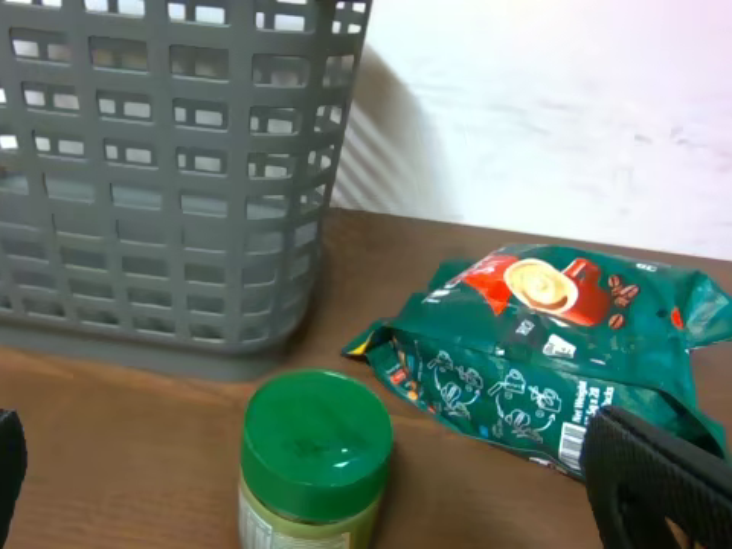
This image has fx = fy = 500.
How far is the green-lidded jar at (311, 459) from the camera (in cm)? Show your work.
Real size ≈ 6.2 cm
Endpoints: (239, 456), (389, 464)
Apparent size = √((389 - 239)² + (464 - 456)²) = 150 px
Depth = focal length × real size / apparent size = 500 × 6.2 / 150 = 20.7 cm
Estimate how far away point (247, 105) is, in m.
0.22
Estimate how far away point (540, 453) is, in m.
0.29
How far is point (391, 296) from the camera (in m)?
0.46
